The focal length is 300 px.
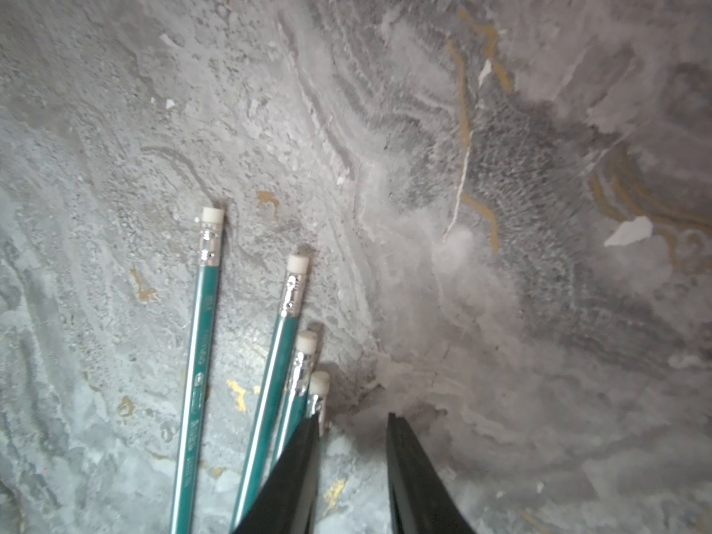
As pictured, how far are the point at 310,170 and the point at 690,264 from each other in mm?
117

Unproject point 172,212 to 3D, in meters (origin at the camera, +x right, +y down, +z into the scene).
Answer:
(-0.069, -0.019, 0.112)

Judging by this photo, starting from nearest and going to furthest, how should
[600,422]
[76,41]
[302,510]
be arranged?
1. [302,510]
2. [600,422]
3. [76,41]

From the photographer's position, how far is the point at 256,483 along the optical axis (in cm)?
11.1

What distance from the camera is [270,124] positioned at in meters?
0.104

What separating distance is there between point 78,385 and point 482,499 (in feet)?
0.529

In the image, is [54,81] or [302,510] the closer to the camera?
[302,510]

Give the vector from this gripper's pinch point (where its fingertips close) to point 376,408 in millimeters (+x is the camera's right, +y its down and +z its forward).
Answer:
(6, -4, 8)

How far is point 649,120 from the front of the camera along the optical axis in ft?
0.280

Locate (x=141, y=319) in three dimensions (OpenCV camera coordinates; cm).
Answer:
(-8.4, 1.9, 11.7)

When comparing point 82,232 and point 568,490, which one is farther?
point 82,232

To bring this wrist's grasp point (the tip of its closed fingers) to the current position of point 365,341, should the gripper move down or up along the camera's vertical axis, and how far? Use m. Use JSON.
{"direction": "up", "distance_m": 0.026}

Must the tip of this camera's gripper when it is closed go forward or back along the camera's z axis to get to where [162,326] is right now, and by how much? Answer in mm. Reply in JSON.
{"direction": "forward", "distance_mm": 20}

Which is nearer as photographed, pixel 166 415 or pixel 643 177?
pixel 643 177

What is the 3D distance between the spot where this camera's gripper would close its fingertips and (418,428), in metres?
0.021

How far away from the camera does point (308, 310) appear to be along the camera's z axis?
0.106 m

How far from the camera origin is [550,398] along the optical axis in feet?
0.310

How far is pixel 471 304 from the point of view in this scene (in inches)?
3.80

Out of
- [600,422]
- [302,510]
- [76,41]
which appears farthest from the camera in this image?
[76,41]

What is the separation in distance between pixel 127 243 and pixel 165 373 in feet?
0.162

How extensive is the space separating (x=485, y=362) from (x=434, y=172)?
60 millimetres

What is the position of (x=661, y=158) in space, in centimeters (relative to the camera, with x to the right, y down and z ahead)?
(8.8, -2.9, 8.5)

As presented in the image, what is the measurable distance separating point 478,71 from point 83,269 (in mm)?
161

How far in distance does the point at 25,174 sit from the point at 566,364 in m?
0.213

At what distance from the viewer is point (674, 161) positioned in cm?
8.5

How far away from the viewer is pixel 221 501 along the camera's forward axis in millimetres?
116

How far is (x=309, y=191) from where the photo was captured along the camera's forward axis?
0.103 metres
